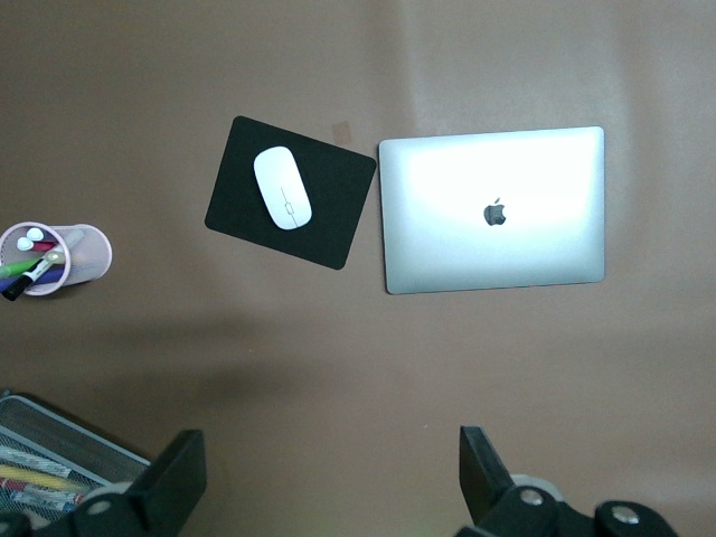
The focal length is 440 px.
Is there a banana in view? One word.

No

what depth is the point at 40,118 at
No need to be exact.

60 cm

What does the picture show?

A closed laptop, a computer mouse on a mouse pad, a cup of pens and a mesh tray of writing tools sit on a brown surface, with black gripper fingers at the bottom edge.

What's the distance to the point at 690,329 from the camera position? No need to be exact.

60 cm

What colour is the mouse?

White

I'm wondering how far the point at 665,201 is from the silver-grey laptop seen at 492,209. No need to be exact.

24 cm

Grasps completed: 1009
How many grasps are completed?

1009 grasps

